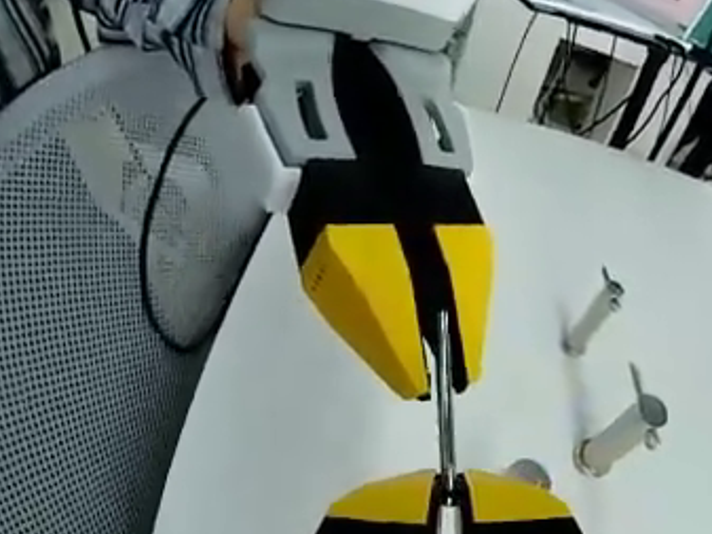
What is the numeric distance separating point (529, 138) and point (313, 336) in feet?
1.24

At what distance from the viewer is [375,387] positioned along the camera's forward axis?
0.24 meters

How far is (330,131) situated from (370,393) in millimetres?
161

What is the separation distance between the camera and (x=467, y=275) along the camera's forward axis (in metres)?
0.13

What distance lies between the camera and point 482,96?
74.60 inches

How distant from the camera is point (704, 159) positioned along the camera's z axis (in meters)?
1.70

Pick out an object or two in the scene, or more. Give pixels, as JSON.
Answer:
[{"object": "thin cotter pin", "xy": [440, 404]}]

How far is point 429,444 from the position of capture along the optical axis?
0.22 m

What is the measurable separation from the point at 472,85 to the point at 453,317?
79.67 inches

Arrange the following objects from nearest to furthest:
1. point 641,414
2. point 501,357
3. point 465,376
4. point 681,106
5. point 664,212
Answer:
point 465,376, point 641,414, point 501,357, point 664,212, point 681,106

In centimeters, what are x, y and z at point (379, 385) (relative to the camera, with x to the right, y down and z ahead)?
(1.2, 6.7, 24.7)

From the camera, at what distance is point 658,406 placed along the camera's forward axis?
0.569 ft

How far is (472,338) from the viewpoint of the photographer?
0.12 meters

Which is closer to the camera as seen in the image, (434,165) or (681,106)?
(434,165)

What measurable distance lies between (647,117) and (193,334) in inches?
81.31

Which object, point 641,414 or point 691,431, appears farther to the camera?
point 691,431

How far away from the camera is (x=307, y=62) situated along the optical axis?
13.5 cm

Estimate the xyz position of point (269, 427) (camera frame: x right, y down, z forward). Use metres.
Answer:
(-0.047, 0.083, 0.221)
